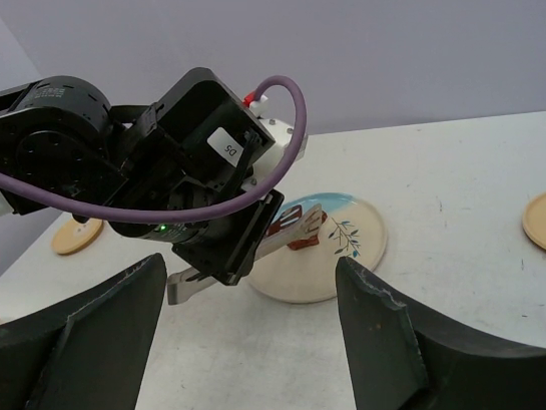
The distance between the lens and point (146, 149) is 24.4 cm.
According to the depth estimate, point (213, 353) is 47.5 cm from the camera.
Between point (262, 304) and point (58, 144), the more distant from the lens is point (262, 304).
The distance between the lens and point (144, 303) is 12.4 cm.
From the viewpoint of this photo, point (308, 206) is 63.8 cm away.
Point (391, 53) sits 67.5 cm from the camera.
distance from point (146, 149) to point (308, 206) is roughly 41.8 cm
